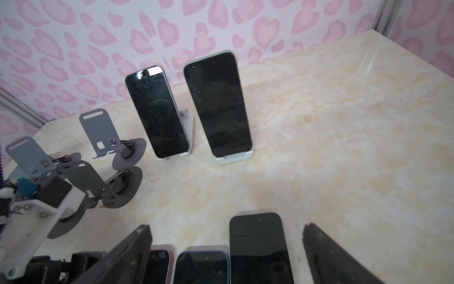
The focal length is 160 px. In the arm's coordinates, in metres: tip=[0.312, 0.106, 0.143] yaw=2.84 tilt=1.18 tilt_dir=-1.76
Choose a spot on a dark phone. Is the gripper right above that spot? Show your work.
Dark phone: pixel (259, 251)
Going straight down, the gripper lands at: (255, 260)
Offset right in the image: about 0.006 m
Offset up in the image: about 0.008 m
Image right, in the arm's axes = (cos(yaw), sin(yaw)) = (cos(2.84), sin(2.84)) = (-0.955, 0.297)
Image up, in the arm's axes = (-sin(yaw), cos(yaw)) = (-0.297, -0.955)
Move = offset right * image right + offset up * image up = 0.006 * (-0.955, 0.297) + 0.008 * (-0.297, -0.955) = (-0.008, -0.006) m
Goal = tip + move = (0.312, 0.106) + (-0.008, -0.006) = (0.304, 0.100) m
Length of the move = sqrt((-0.008)^2 + (-0.006)^2) = 0.010 m
Lined up (within 0.02 m)? 0.010 < 0.02, so yes
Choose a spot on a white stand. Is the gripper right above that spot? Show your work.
White stand: pixel (245, 155)
Going straight down, the gripper lands at: (255, 260)
Offset right in the image: about -0.001 m
Offset up in the image: about 0.140 m
Image right, in the arm's axes = (cos(yaw), sin(yaw)) = (cos(2.84), sin(2.84)) = (-0.955, 0.297)
Image up, in the arm's axes = (-sin(yaw), cos(yaw)) = (-0.297, -0.955)
Move = offset right * image right + offset up * image up = -0.001 * (-0.955, 0.297) + 0.140 * (-0.297, -0.955) = (-0.041, -0.134) m
Goal = tip + move = (0.312, 0.106) + (-0.041, -0.134) = (0.271, -0.028) m
Length of the move = sqrt((-0.041)^2 + (-0.134)^2) = 0.140 m
Lined up (within 0.02 m)? 0.140 >= 0.02, so no
